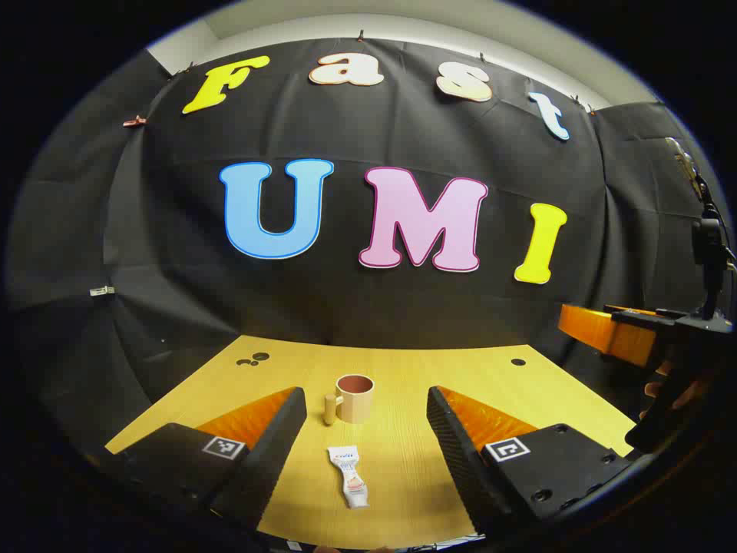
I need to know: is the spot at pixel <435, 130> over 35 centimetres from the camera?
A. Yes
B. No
A
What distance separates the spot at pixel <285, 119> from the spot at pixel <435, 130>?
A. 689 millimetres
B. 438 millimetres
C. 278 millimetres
B
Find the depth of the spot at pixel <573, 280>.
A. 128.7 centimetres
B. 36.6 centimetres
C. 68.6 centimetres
C
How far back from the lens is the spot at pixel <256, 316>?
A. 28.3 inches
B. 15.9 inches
A
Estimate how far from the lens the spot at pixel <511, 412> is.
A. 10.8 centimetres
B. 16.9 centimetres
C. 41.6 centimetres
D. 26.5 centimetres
C
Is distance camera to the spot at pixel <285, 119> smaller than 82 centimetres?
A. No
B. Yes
B
